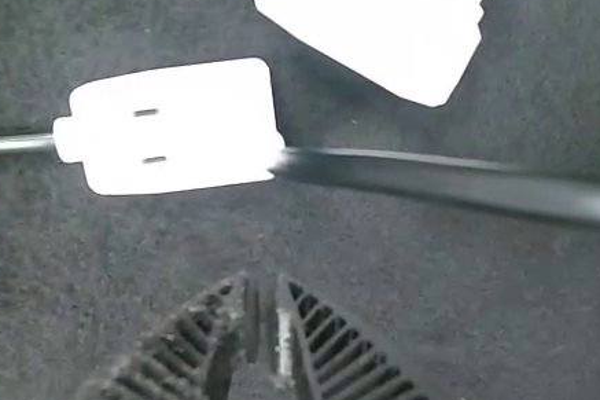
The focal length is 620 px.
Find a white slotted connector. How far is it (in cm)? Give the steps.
Location: (172, 128)
Endpoints: (55, 144), (274, 117)
Size in pixels = sqrt((274 - 55)^2 + (144 - 117)^2) = 221 px
True size ≈ 5.7 cm
Distance = focal length * true size / size in pixels = 620 * 5.7 / 221 = 16.0 cm
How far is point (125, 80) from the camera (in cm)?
16.4
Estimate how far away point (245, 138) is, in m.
0.151
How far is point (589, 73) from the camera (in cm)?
16.7
